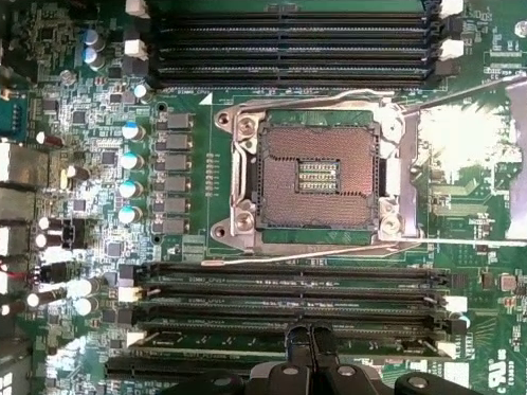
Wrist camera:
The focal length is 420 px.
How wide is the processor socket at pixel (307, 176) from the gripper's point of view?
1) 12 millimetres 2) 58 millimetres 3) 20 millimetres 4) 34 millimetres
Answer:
2
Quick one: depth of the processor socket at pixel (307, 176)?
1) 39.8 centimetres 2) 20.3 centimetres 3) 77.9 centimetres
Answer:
2
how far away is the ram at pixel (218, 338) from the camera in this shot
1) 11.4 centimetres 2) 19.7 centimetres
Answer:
2
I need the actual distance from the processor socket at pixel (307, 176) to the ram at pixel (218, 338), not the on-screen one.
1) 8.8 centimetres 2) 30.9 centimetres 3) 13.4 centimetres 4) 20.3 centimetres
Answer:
1
